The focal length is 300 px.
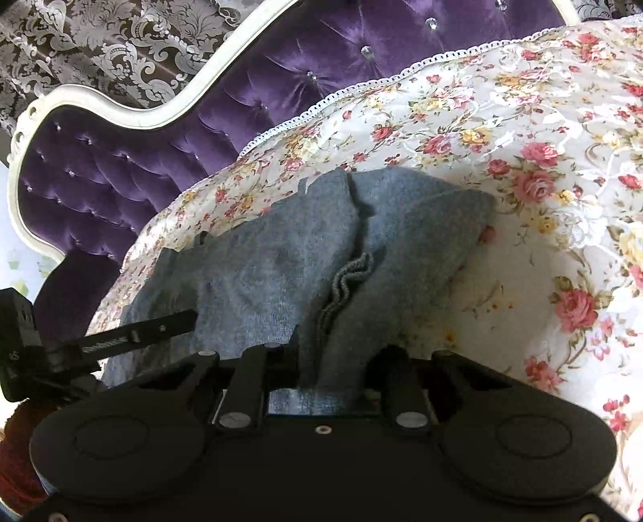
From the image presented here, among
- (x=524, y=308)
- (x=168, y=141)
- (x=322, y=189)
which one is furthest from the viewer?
(x=168, y=141)

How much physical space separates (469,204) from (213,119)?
0.47 m

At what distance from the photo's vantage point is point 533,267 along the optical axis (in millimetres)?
118

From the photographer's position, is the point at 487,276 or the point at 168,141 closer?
the point at 487,276

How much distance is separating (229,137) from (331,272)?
43.5cm

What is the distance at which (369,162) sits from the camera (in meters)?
0.24

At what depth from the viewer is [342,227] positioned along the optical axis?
0.17 metres

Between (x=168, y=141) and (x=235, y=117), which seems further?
(x=168, y=141)

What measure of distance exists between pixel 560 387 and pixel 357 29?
1.316 ft

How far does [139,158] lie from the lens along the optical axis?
0.53m

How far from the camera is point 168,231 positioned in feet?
1.54

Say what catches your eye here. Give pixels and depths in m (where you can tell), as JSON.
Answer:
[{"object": "floral cover", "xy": [523, 133], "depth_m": 0.158}, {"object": "purple headboard", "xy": [121, 177], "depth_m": 0.551}, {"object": "grey knit", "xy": [257, 277]}]

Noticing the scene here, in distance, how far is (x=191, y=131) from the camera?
1.572ft

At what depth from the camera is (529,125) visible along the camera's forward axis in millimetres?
157

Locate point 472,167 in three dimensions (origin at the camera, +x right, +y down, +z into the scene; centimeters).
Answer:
(9.6, -6.4, 17.2)

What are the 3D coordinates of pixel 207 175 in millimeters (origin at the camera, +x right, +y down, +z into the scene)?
(-232, -176, 541)

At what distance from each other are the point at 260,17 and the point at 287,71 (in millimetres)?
101

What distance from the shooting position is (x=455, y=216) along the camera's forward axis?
13.0 cm
